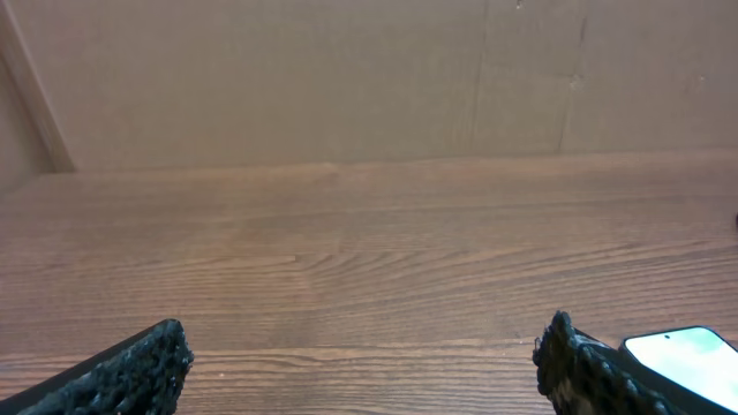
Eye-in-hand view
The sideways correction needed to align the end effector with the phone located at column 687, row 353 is 23 cm right.
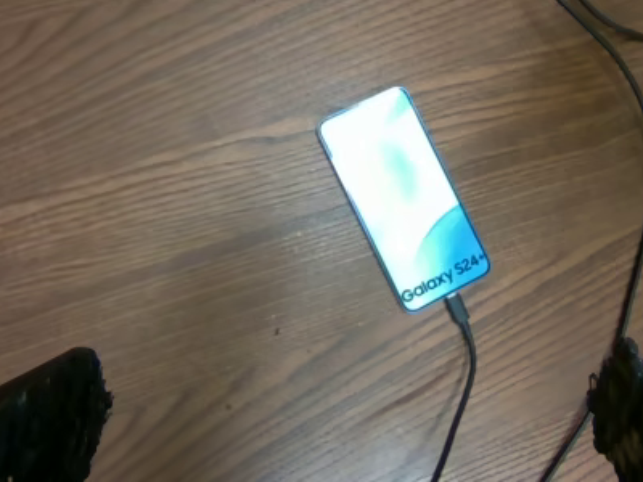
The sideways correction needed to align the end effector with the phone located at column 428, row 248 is 5 cm right.
